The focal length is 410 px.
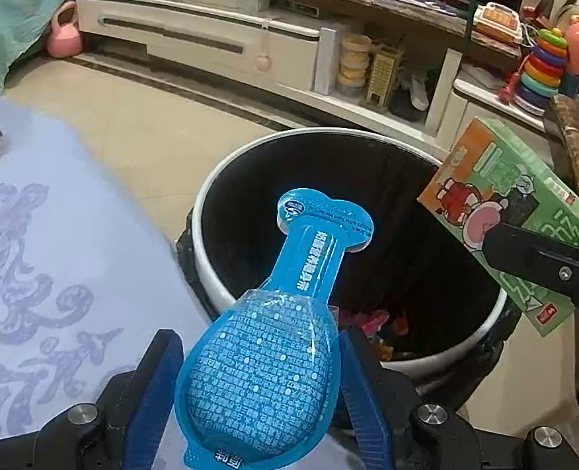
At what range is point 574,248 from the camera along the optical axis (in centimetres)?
11.9

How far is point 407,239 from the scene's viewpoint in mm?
335

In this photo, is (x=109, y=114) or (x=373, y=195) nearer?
(x=373, y=195)

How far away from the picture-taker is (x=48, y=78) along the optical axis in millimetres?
1415

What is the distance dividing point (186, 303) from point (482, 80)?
1083 mm

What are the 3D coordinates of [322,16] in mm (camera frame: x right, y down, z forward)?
(113, -682, 1144)

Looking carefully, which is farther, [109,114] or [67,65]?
[67,65]

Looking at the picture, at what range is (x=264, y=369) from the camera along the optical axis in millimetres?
104

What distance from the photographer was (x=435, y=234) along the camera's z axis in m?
0.307

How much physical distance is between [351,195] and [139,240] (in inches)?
7.14

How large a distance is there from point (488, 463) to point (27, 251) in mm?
258

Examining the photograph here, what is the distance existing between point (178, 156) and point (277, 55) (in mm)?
439

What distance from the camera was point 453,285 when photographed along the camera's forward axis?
0.935ft

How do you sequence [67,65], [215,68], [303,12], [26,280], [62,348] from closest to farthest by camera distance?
1. [62,348]
2. [26,280]
3. [303,12]
4. [215,68]
5. [67,65]

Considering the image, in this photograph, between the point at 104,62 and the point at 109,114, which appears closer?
the point at 109,114

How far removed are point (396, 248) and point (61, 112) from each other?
53.12 inches

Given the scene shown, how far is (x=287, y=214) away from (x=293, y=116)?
1216 mm

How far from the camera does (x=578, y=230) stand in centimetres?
12.6

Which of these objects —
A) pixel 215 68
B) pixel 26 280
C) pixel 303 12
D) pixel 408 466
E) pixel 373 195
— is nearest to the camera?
pixel 408 466

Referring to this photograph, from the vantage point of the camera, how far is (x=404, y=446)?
7.2cm

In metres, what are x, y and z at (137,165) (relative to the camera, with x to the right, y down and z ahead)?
(-0.425, -0.198, 1.083)

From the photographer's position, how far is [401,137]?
1.134 metres

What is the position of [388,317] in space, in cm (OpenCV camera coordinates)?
(8.7, 7.1, 34.5)
